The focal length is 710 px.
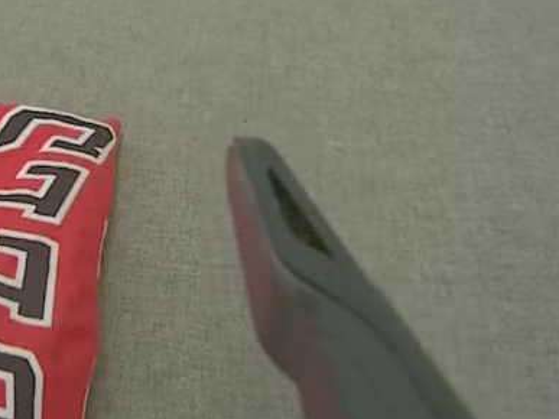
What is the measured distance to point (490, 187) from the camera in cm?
26.9

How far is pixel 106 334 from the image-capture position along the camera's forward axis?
222 millimetres

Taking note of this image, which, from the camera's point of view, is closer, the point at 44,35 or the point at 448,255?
the point at 448,255

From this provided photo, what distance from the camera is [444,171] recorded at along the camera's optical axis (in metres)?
0.271

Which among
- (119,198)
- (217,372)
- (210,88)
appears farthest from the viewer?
(210,88)

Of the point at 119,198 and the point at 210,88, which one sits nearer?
the point at 119,198

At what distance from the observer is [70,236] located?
0.211m

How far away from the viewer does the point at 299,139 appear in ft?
0.899

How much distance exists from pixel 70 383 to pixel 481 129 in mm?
179

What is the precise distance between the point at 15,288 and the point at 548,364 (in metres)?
0.157

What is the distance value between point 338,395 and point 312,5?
274 mm

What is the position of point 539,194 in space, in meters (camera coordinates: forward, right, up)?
(0.270, 0.087, 0.006)

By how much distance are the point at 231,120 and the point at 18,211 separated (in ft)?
0.320

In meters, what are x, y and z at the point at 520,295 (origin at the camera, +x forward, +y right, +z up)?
(0.245, 0.072, -0.025)

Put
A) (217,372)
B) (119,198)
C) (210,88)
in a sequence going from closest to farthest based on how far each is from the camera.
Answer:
(217,372), (119,198), (210,88)

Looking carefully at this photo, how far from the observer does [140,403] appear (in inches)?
8.36

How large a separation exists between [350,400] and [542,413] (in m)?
0.168

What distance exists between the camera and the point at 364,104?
287 millimetres

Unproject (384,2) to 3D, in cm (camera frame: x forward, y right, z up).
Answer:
(33.1, 4.6, 9.4)

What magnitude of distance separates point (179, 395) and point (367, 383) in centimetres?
14.9

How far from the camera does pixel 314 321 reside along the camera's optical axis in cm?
8.2

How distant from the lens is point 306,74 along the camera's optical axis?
295 millimetres

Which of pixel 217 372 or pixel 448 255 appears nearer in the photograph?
pixel 217 372
